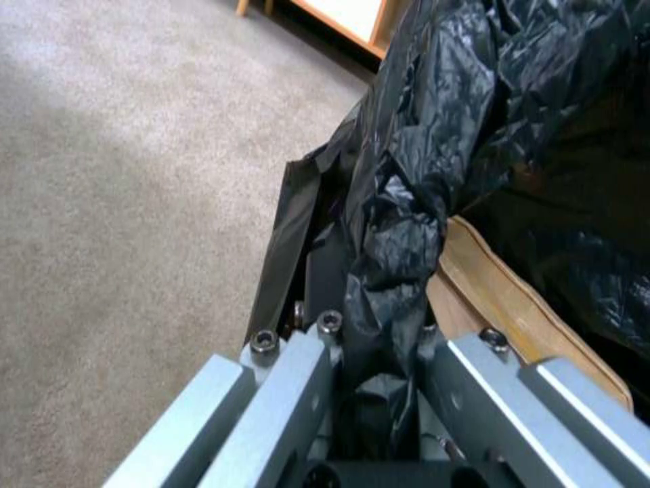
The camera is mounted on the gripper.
Question: Please report the distance between the lens and the surface at (161,68). Tell me briefly.
Answer: Around 88.4 centimeters.

Question: Along the viewing direction, how far away is the surface at (354,49)? Tell me briefly.
Answer: Looks like 154.9 centimeters.

Question: The surface at (32,286) — depth? Tell me briefly.
Answer: That's 44.5 centimeters.

Question: Please compute the straight-line distance between the surface at (250,202) and the surface at (289,146). Tell me briefly.
Answer: That's roughly 23.8 centimeters.

Question: How far from the camera would you say the surface at (250,202) is? Tell me briefly.
Answer: Approximately 70.5 centimeters.

